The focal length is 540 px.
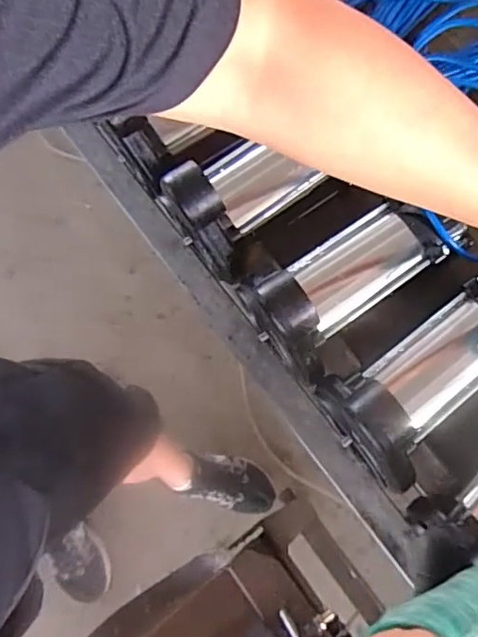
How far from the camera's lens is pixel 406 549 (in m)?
0.530

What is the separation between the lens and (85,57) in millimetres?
233

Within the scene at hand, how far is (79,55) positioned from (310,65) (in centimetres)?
10.6

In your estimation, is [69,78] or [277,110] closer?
[69,78]

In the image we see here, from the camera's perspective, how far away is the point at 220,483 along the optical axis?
4.259 ft

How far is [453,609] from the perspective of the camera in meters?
0.322

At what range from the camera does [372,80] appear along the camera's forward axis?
0.268 meters

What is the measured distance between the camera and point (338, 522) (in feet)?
4.209

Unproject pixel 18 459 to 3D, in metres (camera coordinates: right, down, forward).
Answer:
(-0.159, 0.104, 0.480)

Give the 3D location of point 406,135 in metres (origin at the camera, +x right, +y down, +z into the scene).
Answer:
(0.094, -0.103, 0.282)

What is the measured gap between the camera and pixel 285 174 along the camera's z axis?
575mm

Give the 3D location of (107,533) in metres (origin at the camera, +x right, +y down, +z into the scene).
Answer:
(-0.295, 0.520, 1.517)

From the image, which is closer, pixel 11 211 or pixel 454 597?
pixel 454 597

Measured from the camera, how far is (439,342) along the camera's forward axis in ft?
1.642

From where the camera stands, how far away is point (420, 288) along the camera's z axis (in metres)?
0.569

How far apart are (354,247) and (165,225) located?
0.800 ft

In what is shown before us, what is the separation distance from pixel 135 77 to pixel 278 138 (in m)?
0.088

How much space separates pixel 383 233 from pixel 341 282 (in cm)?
6.6

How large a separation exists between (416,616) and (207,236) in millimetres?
349

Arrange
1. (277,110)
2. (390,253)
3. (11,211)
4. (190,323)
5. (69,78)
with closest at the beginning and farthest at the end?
(69,78), (277,110), (390,253), (190,323), (11,211)

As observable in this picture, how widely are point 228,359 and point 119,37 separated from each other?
1243 mm

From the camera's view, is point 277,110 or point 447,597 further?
point 447,597

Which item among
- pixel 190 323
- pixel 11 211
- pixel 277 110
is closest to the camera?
pixel 277 110
